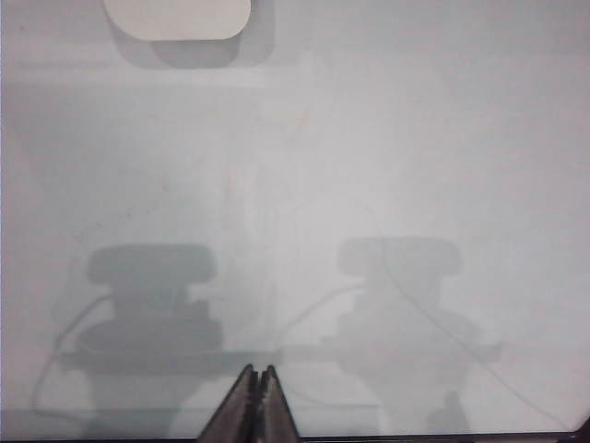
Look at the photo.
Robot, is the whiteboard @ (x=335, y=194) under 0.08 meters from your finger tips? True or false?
false

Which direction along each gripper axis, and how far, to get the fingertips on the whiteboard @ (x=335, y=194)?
right 0.025 meters, down 0.028 meters, forward 0.145 meters

